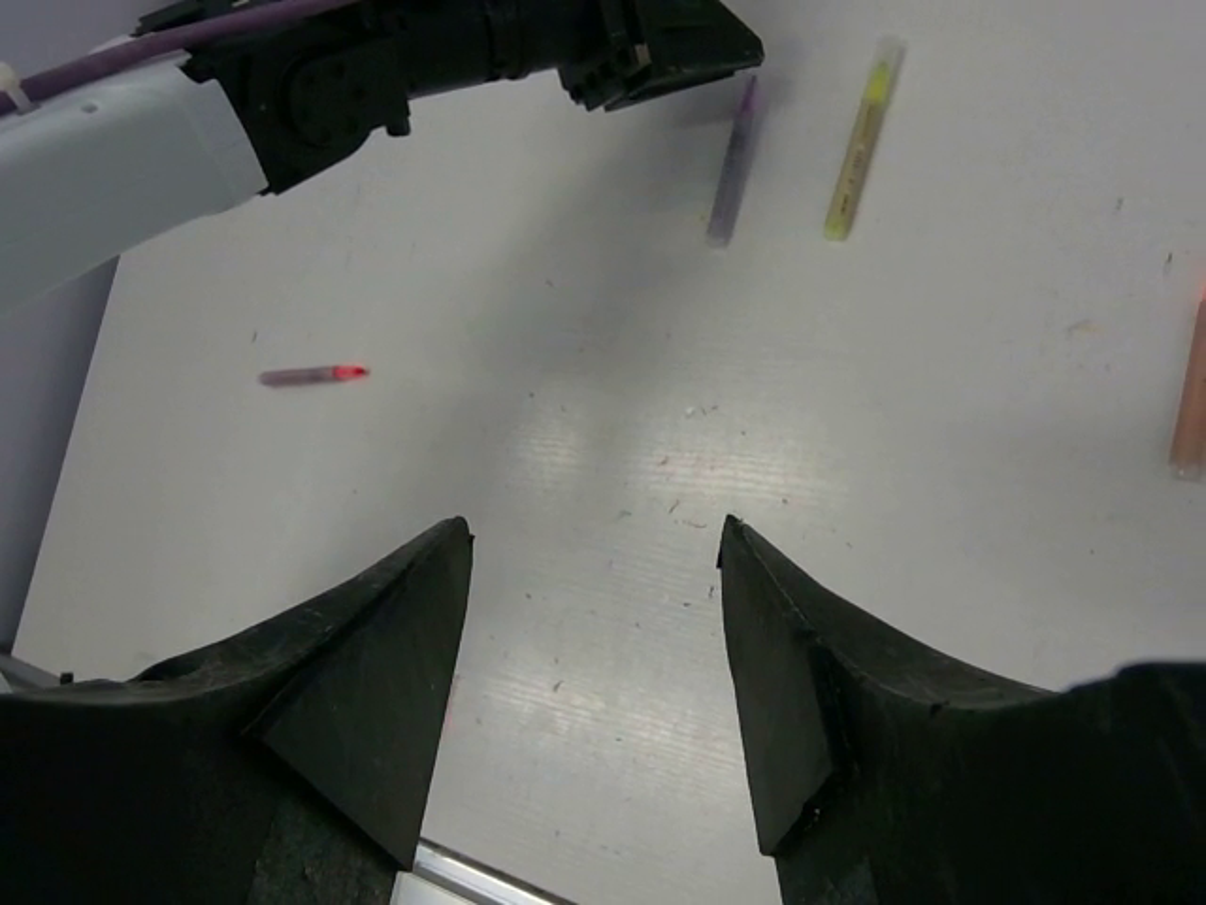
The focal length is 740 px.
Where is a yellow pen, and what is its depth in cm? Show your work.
Position in the image: (890, 51)
Edge pixels: (833, 240), (894, 38)
Size in pixels = √((894 - 833)² + (240 - 38)²) = 211 px
Physical size ≈ 12.5 cm
Distance from the camera = focal length × physical size / size in pixels = 740 × 12.5 / 211 = 43.8 cm
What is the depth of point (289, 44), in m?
0.289
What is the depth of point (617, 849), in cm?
39.9
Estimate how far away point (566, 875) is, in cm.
40.8
